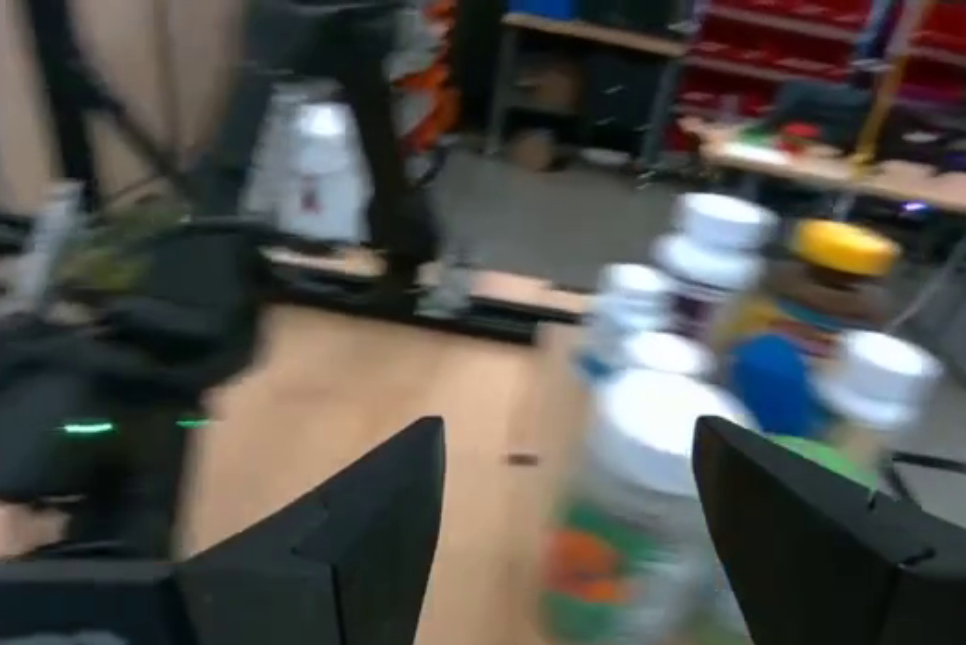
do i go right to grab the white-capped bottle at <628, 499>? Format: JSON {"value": true}
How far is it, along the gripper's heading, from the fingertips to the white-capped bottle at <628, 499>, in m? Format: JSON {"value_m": 0.081}
